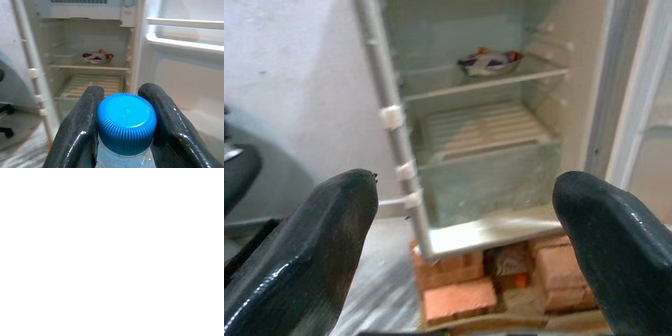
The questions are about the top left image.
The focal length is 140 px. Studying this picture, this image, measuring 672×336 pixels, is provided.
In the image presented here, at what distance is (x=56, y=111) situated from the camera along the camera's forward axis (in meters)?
0.759

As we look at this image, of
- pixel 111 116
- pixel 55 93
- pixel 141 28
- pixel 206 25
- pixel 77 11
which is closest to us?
pixel 111 116

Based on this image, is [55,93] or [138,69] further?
[55,93]

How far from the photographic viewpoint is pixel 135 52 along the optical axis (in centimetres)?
41.4

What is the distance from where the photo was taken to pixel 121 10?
0.532 meters

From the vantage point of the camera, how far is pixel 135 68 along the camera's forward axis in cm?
43.9

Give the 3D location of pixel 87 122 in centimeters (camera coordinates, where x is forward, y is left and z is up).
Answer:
(6.1, 1.0, -1.7)

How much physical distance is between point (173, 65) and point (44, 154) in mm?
957

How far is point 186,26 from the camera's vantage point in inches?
12.06

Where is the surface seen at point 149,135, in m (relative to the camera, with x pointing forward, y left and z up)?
(0.064, -0.017, -0.024)

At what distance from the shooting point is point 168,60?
0.410m

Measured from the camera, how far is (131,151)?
65mm

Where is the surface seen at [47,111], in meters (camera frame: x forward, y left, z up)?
(0.679, 0.307, -0.140)

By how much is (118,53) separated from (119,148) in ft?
2.697

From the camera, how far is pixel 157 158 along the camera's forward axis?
0.232 ft

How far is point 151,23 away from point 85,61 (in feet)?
1.370

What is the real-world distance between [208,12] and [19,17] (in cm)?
55.7

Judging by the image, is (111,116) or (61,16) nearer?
(111,116)

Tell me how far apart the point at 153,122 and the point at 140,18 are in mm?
349

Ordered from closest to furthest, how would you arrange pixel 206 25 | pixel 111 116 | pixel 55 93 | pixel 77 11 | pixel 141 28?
pixel 111 116 < pixel 206 25 < pixel 141 28 < pixel 77 11 < pixel 55 93

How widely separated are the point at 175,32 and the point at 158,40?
46 millimetres

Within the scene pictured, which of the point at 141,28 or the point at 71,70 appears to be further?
the point at 71,70

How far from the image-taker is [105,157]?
0.242 feet
